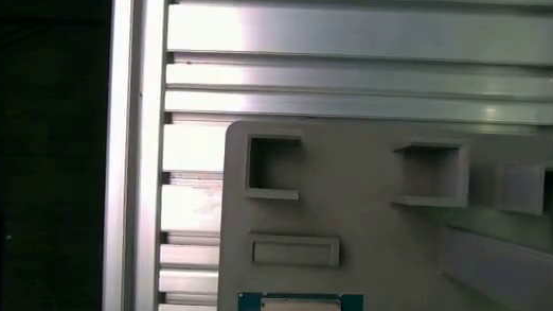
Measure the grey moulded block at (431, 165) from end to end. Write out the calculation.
Physical size ~ 3.7 cm
Edges: (430, 205), (433, 139)
Apparent size = sqrt((433 - 430)**2 + (205 - 139)**2) = 66 px
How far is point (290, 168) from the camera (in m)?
0.273
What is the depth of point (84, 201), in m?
1.123
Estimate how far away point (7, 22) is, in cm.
107.4
